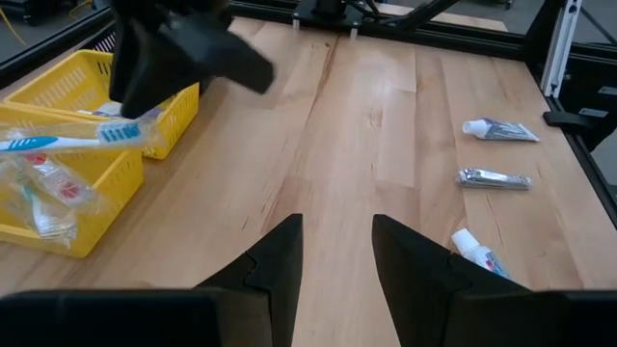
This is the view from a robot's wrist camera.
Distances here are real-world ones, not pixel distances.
The direct distance between pixel x=457, y=108 and pixel x=456, y=192 works out to 6.4 inches.
In this photo, of pixel x=117, y=234 and pixel x=457, y=108, the one closer to the camera is pixel x=117, y=234.
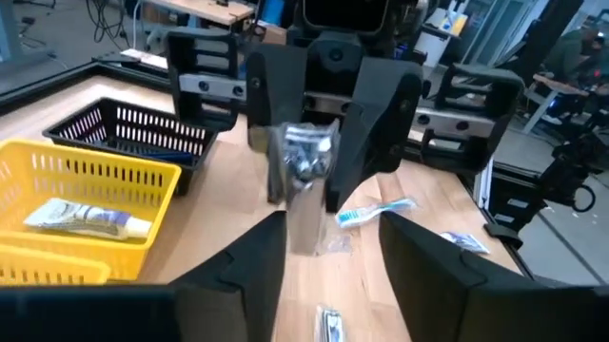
The direct distance between pixel x=135, y=201 and pixel x=61, y=170 works out to 2.9 inches.
In this photo, of pixel x=411, y=273 and pixel x=61, y=170, the one closer to the camera is pixel x=411, y=273.
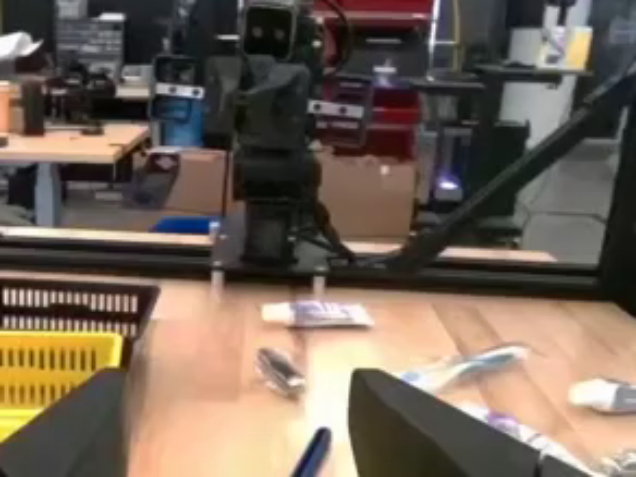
The direct distance between pixel x=462, y=295 and pixel x=382, y=231 works out to 119.6 inches.
In this photo, of pixel x=462, y=295 and pixel x=173, y=5, the one closer to the camera is pixel x=462, y=295.
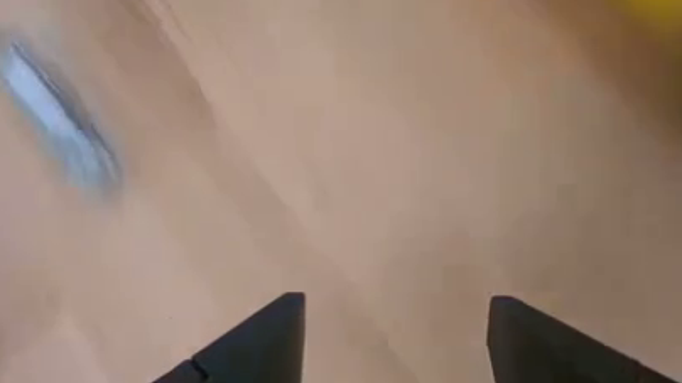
The direct distance between pixel x=161, y=346 and pixel x=66, y=142 works out to 3.5 inches.
In this photo, of pixel x=66, y=142 and pixel x=461, y=372, the one closer to the camera is pixel x=461, y=372.
